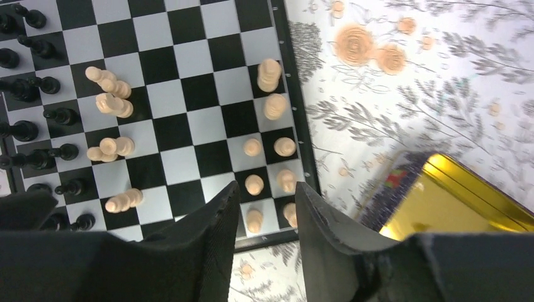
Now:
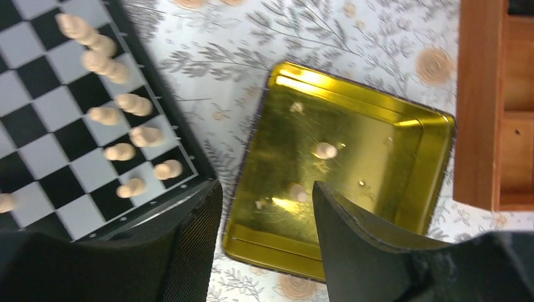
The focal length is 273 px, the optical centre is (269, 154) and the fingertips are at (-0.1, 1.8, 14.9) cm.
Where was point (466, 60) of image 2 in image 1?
out of view
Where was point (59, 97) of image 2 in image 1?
[212, 117]
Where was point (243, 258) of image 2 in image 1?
out of view
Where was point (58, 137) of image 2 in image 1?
[197, 152]
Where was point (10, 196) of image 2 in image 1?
[139, 193]
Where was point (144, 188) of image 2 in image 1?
[260, 222]
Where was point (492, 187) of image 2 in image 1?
out of view
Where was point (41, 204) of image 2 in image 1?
[162, 209]
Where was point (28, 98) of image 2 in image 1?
[185, 109]
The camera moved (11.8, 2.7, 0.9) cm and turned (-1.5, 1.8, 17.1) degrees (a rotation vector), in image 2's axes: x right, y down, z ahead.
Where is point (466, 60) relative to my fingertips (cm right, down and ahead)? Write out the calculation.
Same point in image 1: out of view, so can't triangulate
Depth by eye ≈ 27.6 cm
Right of the camera ≈ 20.2 cm
Down from the camera ≈ -9.6 cm
From the fingertips = (right, down, depth) − fingertips = (20.2, -9.6, 27.6) − (-0.1, 1.8, 14.9) = (20.3, -11.4, 12.7) cm
Would the fingertips close on that exact spot? no
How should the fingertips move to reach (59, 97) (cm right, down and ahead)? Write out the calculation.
Same point in image 1: (212, 117)
Lens distortion: small
Without the rotation = (212, 117) rotated by (1.5, -1.8, -17.1) degrees = (193, 129)
Shift in x = 193 − 59 = 134 px
Pixels from centre = 193 − 269 = -76 px
Depth = (focal length × move right − pixels from centre × move ahead) ÷ shift = (273 × 11.8 − (-76) × 0.9) ÷ 134 = (3221.4 − (-68.4)) ÷ 134 = 3289.8 ÷ 134 = 24.6 cm
Right of the camera ≈ -19.2 cm
Down from the camera ≈ -5.1 cm
From the fingertips = (right, down, depth) − fingertips = (-19.2, -5.1, 24.6) − (-0.1, 1.8, 14.9) = (-19.1, -6.9, 9.7) cm
Would the fingertips close on that exact spot? no
